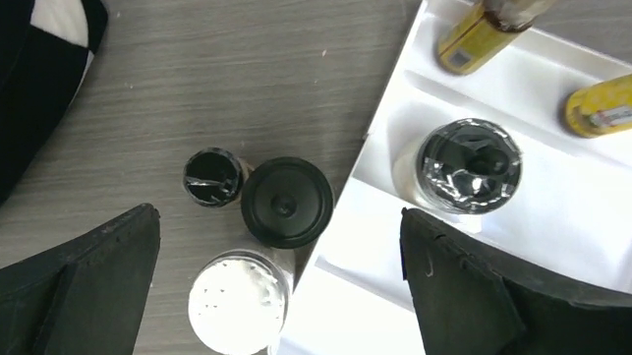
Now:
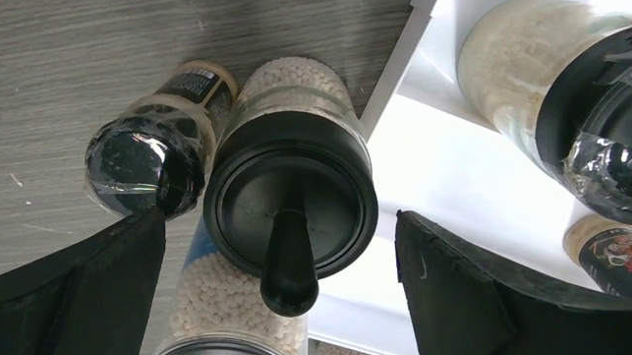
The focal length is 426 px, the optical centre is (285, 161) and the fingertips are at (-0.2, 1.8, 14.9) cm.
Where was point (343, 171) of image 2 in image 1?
[317, 181]
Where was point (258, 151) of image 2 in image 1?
[273, 166]
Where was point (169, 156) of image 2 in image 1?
[229, 166]
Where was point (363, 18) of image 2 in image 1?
[335, 145]
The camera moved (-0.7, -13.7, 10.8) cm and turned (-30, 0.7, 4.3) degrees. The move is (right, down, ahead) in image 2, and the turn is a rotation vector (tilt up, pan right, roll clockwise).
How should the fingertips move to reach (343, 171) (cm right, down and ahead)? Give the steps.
In image 1: (317, 181)
Lens distortion: small
With the camera's turn undone = (317, 181) rotated by (30, -0.7, -4.3) degrees = (308, -61)
Disparity in y = -61 − 171 = -232 px
Pixels from centre = -61 − 161 = -222 px
Depth = (focal length × move down − pixels from centre × move ahead) / disparity = (426 × (-13.7) − (-222) × 10.8) / (-232) = (-5836.2 − (-2397.6)) / (-232) = -3438.6 / (-232) = 14.8 cm
Right of the camera = (x − centre x) × depth / focal length = (343 − 285) × 14.8 / 426 = 2.0 cm
Down from the camera = (y − centre y) × depth / focal length = (171 − 161) × 14.8 / 426 = 0.3 cm
Offset = (right, down, depth) − fingertips = (2.0, 0.3, 14.8) − (-0.2, 1.8, 14.9) = (2.2, -1.5, -0.1) cm
Would closing now pinch that exact spot? maybe
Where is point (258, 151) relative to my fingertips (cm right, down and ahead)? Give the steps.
In image 1: (273, 166)
Lens distortion: small
With the camera's turn undone = (273, 166) rotated by (30, -0.7, -4.3) degrees = (257, -77)
Disparity in y = -77 − 151 = -228 px
Pixels from centre = -77 − 161 = -238 px
Depth = (focal length × move down − pixels from centre × move ahead) / disparity = (426 × (-13.7) − (-238) × 10.8) / (-228) = (-5836.2 − (-2570.4)) / (-228) = -3265.8 / (-228) = 14.3 cm
Right of the camera = (x − centre x) × depth / focal length = (258 − 285) × 14.3 / 426 = -0.9 cm
Down from the camera = (y − centre y) × depth / focal length = (151 − 161) × 14.3 / 426 = -0.3 cm
Offset = (right, down, depth) − fingertips = (-0.9, -0.3, 14.3) − (-0.2, 1.8, 14.9) = (-0.7, -2.1, -0.6) cm
Would closing now pinch that exact spot? no
